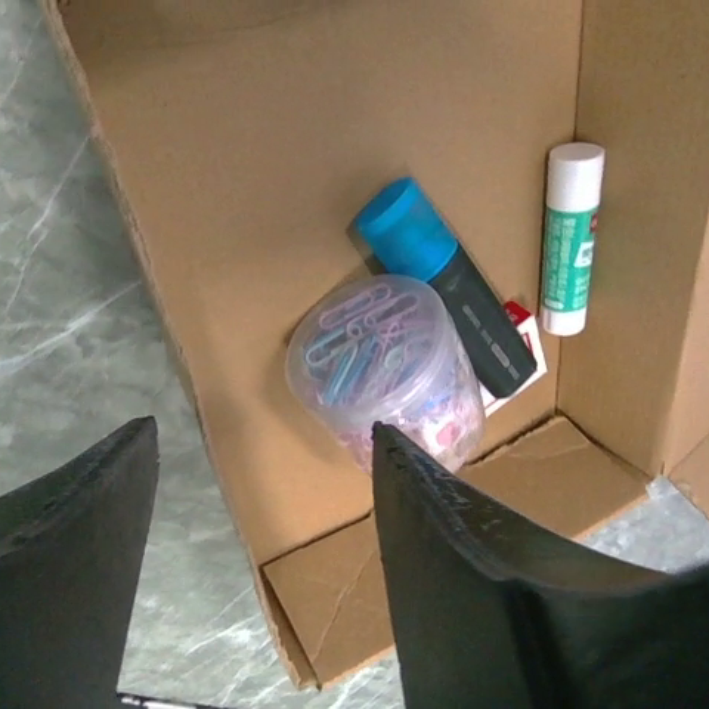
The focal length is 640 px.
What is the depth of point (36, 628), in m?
0.077
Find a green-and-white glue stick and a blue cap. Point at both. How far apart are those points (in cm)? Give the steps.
Green-and-white glue stick: at (575, 158), depth ~ 23.9 cm
Blue cap: at (402, 228), depth ~ 21.8 cm
Gap across the image ~ 7.6 cm
Depth gap = 23.9 - 21.8 = 2.1 cm
Total distance = sqrt(gap across the image**2 + depth gap**2) = sqrt(7.6**2 + 2.1**2) = 7.9 cm
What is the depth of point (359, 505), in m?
0.307
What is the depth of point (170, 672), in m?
0.311
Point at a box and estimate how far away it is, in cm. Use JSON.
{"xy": [275, 102], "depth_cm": 19.5}
